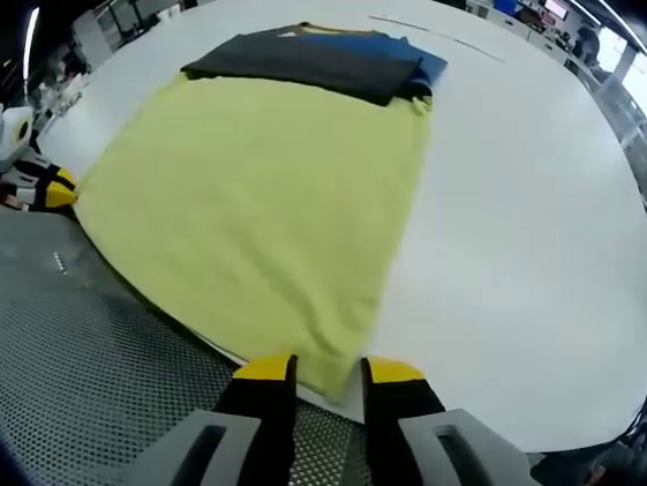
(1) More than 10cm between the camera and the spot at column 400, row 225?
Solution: yep
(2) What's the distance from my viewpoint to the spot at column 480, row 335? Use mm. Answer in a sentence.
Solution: The depth of the spot at column 480, row 335 is 115mm.
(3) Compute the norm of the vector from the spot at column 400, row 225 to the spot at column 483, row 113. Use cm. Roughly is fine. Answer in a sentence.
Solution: Taking depth into account, the spot at column 400, row 225 and the spot at column 483, row 113 are 18cm apart.
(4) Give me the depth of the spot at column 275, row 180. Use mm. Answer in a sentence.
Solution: From the lens, the spot at column 275, row 180 is about 162mm away.
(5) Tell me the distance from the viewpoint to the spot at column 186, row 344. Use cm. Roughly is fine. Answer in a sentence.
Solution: From the viewpoint of this photo, the spot at column 186, row 344 is 14cm away.
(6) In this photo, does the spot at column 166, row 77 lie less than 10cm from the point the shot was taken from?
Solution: nope
